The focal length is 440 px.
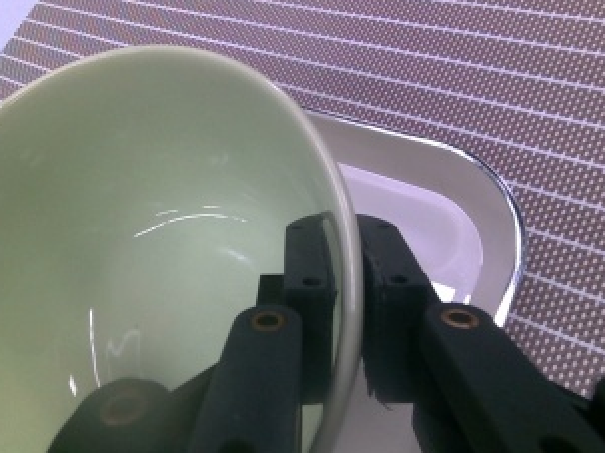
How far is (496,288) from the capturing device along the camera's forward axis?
111mm

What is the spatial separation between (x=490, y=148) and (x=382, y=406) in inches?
3.37

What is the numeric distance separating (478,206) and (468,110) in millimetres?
40

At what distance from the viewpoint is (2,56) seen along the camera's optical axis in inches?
9.61

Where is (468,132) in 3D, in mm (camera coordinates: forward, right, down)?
(143, 54, -31)

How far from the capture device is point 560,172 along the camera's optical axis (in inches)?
5.10

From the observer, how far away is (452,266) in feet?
0.42

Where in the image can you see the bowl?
[94,256]

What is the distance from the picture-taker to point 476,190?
0.401 feet

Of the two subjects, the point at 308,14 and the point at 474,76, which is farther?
the point at 308,14

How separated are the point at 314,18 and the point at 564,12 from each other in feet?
0.30

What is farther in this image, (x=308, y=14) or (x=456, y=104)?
(x=308, y=14)

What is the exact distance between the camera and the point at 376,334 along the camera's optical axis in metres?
0.08

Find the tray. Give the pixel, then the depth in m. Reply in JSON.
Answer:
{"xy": [464, 216], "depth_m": 0.130}

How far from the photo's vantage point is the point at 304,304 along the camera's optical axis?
0.07 metres

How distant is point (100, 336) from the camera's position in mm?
151

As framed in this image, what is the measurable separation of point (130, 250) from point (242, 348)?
0.11 m

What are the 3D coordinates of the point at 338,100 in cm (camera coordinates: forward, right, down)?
(16.3, 1.3, -4.7)

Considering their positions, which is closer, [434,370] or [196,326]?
[434,370]
